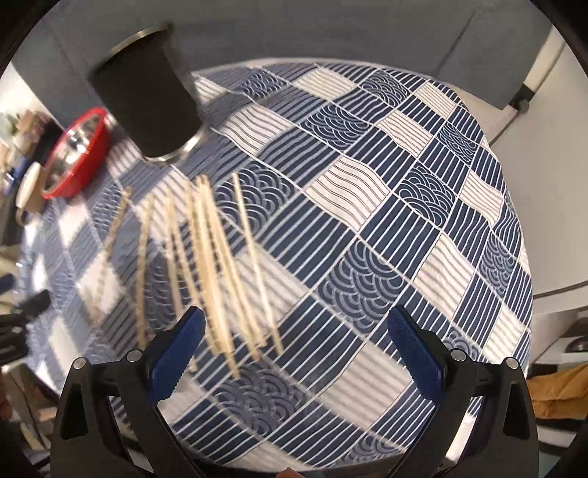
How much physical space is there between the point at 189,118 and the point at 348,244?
0.228m

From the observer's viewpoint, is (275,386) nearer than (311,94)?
Yes

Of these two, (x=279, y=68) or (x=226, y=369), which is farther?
(x=279, y=68)

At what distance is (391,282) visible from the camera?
0.210 metres

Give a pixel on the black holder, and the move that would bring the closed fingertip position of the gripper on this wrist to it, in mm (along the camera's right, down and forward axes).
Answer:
(147, 106), offset (-146, -174, 30)

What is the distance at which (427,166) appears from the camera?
253 mm

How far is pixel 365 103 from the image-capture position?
0.927 ft

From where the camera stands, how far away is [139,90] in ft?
0.451

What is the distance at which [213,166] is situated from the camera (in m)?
0.246

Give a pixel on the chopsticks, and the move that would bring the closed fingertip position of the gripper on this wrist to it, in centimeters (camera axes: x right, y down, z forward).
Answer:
(216, 272), offset (-7.6, -1.0, 8.3)

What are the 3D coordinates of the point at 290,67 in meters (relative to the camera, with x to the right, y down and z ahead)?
(-0.005, -0.308, 0.304)

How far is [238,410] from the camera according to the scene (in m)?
0.174

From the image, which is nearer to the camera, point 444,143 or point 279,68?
point 444,143

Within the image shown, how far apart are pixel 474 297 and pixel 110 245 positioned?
0.456m

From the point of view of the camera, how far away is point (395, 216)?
231mm

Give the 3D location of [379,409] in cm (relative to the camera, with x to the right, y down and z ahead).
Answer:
(8.8, 16.7, 17.3)

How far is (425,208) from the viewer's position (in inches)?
9.24

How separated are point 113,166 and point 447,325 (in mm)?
498
